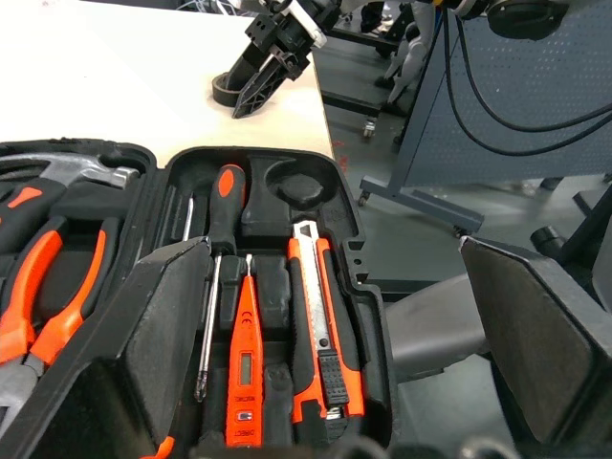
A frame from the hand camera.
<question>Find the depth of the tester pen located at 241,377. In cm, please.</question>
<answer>It's roughly 19.5 centimetres from the lens.</answer>
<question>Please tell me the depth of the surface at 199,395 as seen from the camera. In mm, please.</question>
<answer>193 millimetres.</answer>
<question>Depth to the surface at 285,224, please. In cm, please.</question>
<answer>Approximately 27.5 centimetres.</answer>
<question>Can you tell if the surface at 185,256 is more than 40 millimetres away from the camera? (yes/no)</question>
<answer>yes</answer>
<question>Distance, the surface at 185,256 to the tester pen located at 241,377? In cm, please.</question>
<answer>Roughly 13.0 centimetres.</answer>
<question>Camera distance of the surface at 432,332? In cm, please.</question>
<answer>I'd estimate 43.8 centimetres.</answer>
